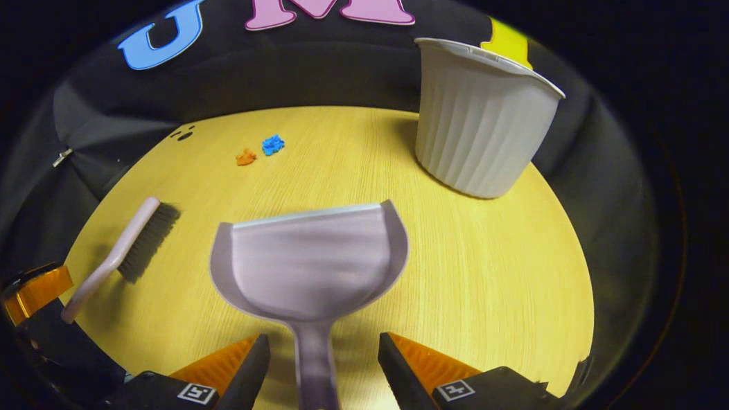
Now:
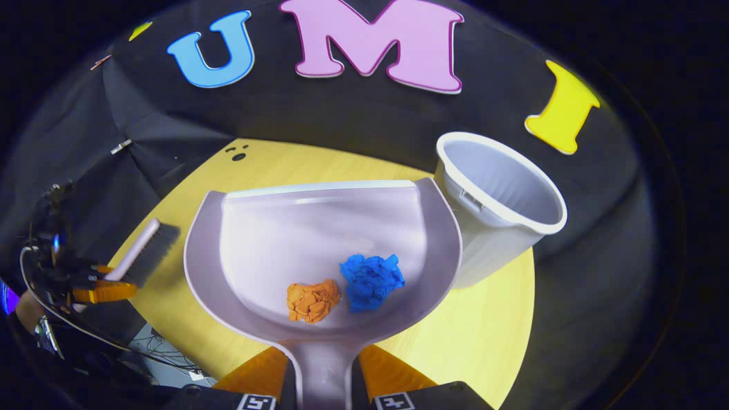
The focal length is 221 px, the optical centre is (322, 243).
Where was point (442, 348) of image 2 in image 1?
[508, 247]
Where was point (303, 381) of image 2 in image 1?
on the gripper
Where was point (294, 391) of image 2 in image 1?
on the gripper
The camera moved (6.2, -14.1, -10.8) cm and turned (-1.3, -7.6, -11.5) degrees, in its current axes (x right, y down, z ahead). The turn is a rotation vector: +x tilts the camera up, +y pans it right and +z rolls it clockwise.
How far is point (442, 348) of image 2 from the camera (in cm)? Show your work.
Match in image 1: (508, 247)
Lens distortion: too large to triangulate
Estimated depth ≈ 28.4 cm
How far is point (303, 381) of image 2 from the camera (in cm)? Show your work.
Match in image 1: it moves with the camera, so can't triangulate
Estimated depth ≈ 8.7 cm
